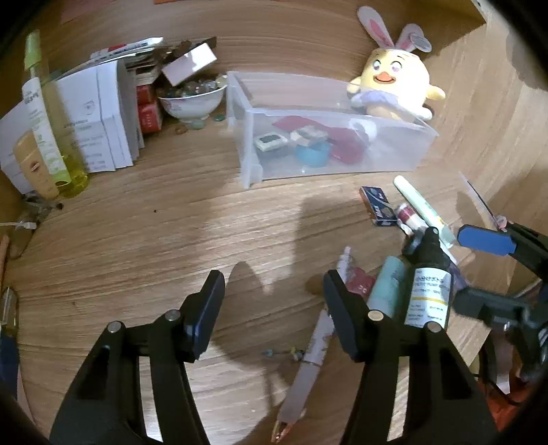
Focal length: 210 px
How much distance separates the camera from point x=260, y=41? No need to be exact. Tell me briefly. 269 mm, roughly.
Which of the two, point x=325, y=310 or the yellow bunny-eared plush at x=394, y=82, is further from the camera? Tell me briefly. I'd go with the yellow bunny-eared plush at x=394, y=82.
Where along the depth axis is point x=400, y=154, counting from the camera? No need to be exact. Tell me briefly. 222 mm, roughly.
Checking: how far is the yellow bunny-eared plush at x=394, y=82 from point x=181, y=55? No need to be exact. Tell me briefly. Around 355 mm, point to point.
From where this photo was taken, how far away is point x=206, y=235? No need to be exact. Tell me briefly. Somewhere near 159 mm.
In this picture, how far from the camera is point x=430, y=208? No need to be exact. Tell me briefly. About 177 mm.
what depth is point x=181, y=55 at
No need to be exact. Tell me briefly. The depth is 189 mm.
Point x=444, y=161 — depth? No need to be exact. Tell me briefly. Roughly 321 mm from the viewpoint.
